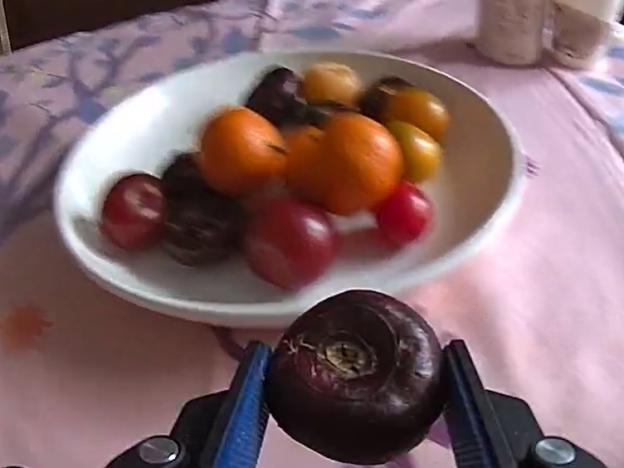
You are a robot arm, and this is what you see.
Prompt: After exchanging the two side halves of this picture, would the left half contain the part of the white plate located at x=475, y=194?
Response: yes

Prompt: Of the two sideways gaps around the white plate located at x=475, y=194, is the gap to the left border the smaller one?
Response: no

